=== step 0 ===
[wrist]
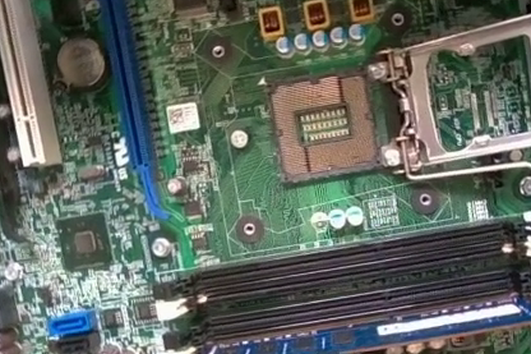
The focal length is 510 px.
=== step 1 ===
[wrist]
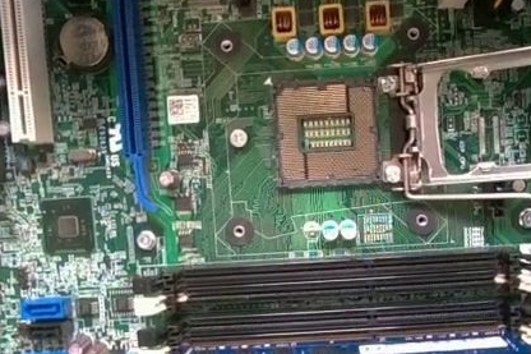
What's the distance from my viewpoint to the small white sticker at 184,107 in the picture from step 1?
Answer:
about 20.5 centimeters
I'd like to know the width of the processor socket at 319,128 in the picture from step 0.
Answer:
about 4.0 centimeters
